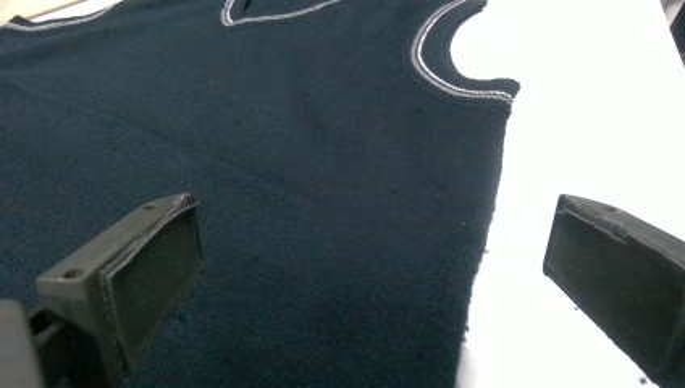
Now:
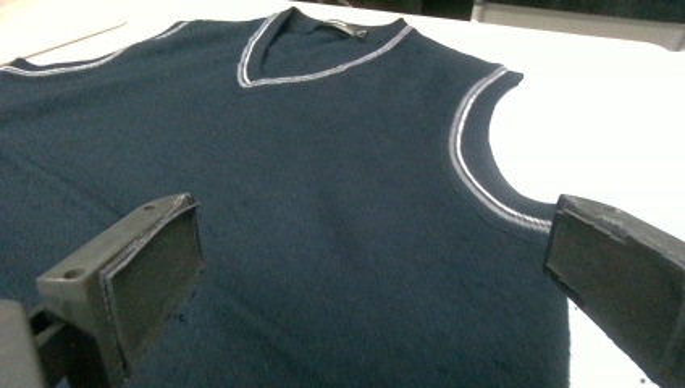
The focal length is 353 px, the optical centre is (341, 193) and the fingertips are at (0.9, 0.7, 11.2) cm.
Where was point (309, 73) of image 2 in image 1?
[287, 12]
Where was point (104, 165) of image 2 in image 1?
[103, 88]
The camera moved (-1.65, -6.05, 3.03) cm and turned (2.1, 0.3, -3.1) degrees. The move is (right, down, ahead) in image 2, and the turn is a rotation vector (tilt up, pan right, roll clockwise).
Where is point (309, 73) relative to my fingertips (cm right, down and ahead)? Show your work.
In image 1: (287, 12)
Lens distortion: small
Corrected for the turn = (287, 12) rotated by (-2.1, -0.3, 3.1) degrees = (295, 25)
Shift in y = 25 - 73 = -48 px
Pixels from centre = 25 - 193 = -168 px
Depth = (focal length · move down - pixels from centre · move ahead) / shift = (353 · (-6.05) - (-168) · 3.03) / (-48) = (-2135.65 - (-509.04)) / (-48) = -1626.61 / (-48) = 33.9 cm
Right of the camera = (x - centre x) · depth / focal length = (309 - 341) · 33.9 / 353 = -3.1 cm
Down from the camera = (y - centre y) · depth / focal length = (73 - 193) · 33.9 / 353 = -11.5 cm
From the fingertips = (right, down, depth) - fingertips = (-3.1, -11.5, 33.9) - (0.9, 0.7, 11.2) = (-4.0, -12.2, 22.7) cm
Between the fingers? no
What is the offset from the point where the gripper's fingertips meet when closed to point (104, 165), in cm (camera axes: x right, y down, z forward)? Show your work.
In image 1: (103, 88)
Lens distortion: small
Corrected for the turn = (103, 88) rotated by (-2.1, -0.3, 3.1) degrees = (109, 89)
Shift in y = 89 - 165 = -76 px
Pixels from centre = 89 - 193 = -104 px
Depth = (focal length · move down - pixels from centre · move ahead) / shift = (353 · (-6.05) - (-104) · 3.03) / (-76) = (-2135.65 - (-315.12)) / (-76) = -1820.53 / (-76) = 24.0 cm
Right of the camera ≈ -16.4 cm
Down from the camera ≈ -1.9 cm
From the fingertips = (right, down, depth) - fingertips = (-16.4, -1.9, 24.0) - (0.9, 0.7, 11.2) = (-17.3, -2.6, 12.8) cm
Between the fingers? no
